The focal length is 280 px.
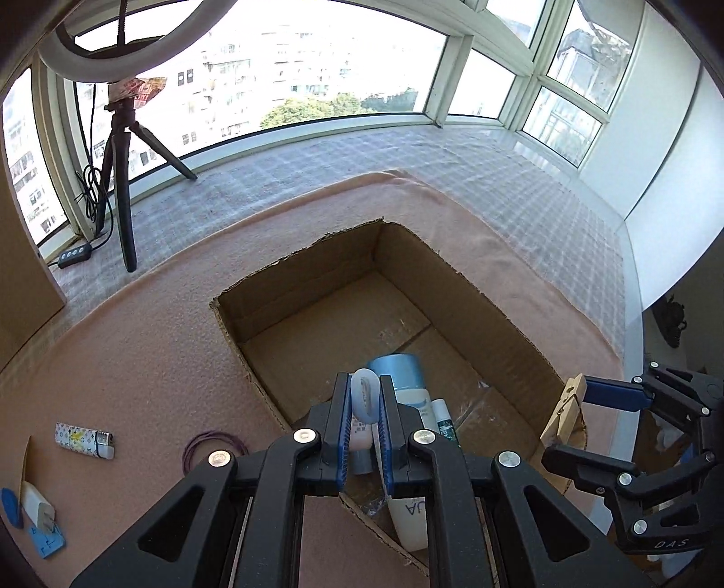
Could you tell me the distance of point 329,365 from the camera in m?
0.213

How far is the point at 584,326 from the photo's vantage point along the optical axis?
0.306 meters

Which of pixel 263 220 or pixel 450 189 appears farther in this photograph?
pixel 450 189

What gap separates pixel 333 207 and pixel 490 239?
0.223 meters

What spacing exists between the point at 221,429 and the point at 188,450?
0.108 feet

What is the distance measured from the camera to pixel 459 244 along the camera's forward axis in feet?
1.109

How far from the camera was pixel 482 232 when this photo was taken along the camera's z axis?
36.5 centimetres

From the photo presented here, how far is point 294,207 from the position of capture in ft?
1.063

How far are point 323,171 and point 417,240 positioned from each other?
255mm

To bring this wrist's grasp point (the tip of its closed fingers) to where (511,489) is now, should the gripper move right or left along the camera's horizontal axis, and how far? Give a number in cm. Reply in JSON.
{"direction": "right", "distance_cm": 3.8}

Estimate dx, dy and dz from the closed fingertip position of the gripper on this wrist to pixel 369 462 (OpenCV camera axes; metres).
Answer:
(0.004, 0.067, 0.033)

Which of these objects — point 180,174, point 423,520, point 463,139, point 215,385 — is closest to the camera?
point 423,520

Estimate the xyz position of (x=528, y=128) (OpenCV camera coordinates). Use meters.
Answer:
(0.843, -0.918, 1.015)

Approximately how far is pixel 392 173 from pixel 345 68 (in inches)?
11.67

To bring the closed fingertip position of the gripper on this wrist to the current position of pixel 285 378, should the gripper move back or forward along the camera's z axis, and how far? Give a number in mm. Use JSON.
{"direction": "forward", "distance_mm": 69}

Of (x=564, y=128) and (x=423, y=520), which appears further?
(x=564, y=128)

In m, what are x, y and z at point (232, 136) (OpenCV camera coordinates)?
(-0.232, -0.304, 0.383)

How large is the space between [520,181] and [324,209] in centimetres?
54.6

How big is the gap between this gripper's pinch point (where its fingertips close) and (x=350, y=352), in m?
0.093

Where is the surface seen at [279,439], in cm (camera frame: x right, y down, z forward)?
(-2.6, 4.0, 7.6)

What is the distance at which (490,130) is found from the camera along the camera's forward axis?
0.881 metres

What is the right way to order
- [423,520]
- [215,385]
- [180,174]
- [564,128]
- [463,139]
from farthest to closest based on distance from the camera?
[564,128] → [463,139] → [180,174] → [215,385] → [423,520]

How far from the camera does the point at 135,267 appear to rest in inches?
9.22

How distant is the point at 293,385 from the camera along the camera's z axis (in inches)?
7.81

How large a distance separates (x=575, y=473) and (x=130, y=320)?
0.351m

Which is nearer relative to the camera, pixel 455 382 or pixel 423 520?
pixel 423 520

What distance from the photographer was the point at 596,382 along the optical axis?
127 mm
